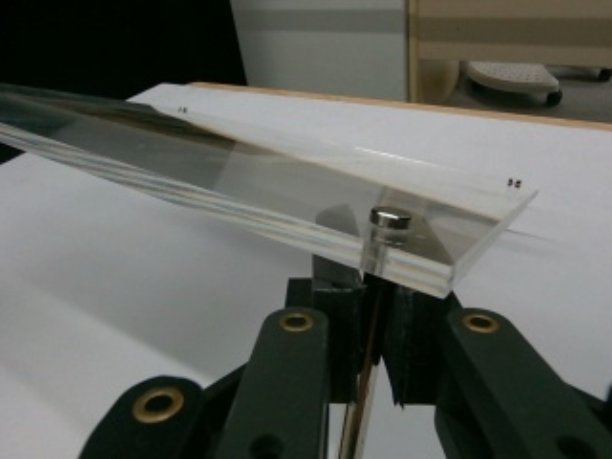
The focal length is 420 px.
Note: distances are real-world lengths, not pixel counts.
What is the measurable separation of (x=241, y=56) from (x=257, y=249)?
1392 millimetres

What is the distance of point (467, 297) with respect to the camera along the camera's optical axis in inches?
9.66

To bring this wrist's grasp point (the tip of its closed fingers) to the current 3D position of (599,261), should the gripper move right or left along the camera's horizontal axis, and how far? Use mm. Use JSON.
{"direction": "right", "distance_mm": 169}

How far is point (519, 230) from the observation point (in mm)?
283

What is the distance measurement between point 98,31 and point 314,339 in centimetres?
130.6

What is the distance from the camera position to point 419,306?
75mm

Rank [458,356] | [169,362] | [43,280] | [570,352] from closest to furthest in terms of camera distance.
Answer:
[458,356]
[570,352]
[169,362]
[43,280]

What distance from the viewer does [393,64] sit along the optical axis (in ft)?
4.654

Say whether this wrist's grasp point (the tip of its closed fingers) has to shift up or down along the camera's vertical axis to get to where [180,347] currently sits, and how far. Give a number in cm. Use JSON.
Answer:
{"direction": "down", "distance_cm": 6.4}

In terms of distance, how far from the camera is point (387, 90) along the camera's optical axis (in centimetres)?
148.8

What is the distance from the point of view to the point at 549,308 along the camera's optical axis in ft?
0.752

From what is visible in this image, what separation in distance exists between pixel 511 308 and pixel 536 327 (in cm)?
1.7

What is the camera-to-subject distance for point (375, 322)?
84 millimetres

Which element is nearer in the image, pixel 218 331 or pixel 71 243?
pixel 218 331

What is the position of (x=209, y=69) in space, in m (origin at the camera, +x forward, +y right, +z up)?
(1.419, -0.324, 0.540)

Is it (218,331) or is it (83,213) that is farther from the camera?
(83,213)

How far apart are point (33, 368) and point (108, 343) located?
1.75 inches

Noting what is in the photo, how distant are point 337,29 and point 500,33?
516mm

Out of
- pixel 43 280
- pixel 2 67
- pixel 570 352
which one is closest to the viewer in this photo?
pixel 570 352

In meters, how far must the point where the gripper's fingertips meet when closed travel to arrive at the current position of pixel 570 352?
0.166

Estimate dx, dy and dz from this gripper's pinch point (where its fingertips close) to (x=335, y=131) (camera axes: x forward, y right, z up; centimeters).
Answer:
(33.2, 1.8, 11.2)

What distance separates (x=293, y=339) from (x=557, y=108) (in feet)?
6.152

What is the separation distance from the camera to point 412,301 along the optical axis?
0.075m

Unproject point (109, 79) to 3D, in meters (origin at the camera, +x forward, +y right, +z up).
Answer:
(1.180, -0.544, 0.419)

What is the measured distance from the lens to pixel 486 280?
0.253m

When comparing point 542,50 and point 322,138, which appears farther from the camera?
point 542,50

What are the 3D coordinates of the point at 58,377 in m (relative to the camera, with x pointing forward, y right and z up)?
(0.251, -0.146, -0.088)
